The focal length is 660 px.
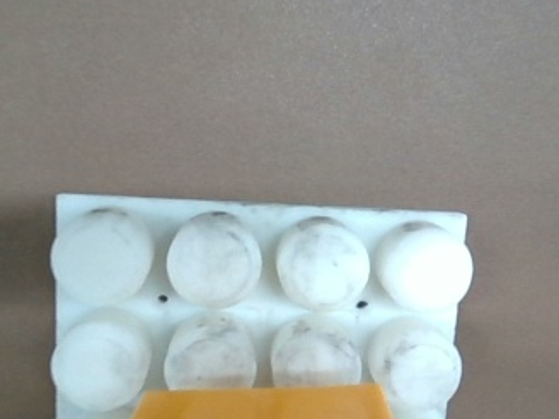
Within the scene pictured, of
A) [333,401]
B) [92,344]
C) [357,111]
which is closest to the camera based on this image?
[333,401]

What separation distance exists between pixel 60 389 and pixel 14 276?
0.040m

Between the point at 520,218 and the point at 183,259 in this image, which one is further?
the point at 520,218

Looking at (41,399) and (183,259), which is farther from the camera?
(41,399)

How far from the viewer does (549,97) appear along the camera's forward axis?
0.684 ft

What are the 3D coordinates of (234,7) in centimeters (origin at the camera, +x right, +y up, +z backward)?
(-1.3, 6.0, -19.8)

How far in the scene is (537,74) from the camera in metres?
0.207

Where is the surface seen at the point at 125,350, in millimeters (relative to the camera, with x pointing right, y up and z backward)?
(-43, -39, -185)

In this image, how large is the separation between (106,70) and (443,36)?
10.3cm

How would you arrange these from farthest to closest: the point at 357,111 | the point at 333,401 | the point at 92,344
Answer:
the point at 357,111 > the point at 92,344 > the point at 333,401

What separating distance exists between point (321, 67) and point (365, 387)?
0.316 ft

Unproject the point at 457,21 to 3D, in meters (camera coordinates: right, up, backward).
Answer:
(0.055, 0.058, -0.203)

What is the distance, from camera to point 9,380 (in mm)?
209

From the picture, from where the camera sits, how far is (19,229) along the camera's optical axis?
203mm

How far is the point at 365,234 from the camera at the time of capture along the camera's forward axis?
20.2 centimetres

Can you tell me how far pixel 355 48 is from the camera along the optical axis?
0.202m

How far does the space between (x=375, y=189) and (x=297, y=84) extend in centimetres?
4.1

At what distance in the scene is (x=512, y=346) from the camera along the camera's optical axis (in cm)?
21.9

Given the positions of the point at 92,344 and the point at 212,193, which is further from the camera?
the point at 212,193

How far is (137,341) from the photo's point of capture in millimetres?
188

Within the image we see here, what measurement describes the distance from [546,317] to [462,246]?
5.2 cm

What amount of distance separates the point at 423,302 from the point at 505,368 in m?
0.050

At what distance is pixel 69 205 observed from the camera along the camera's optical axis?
19.8cm
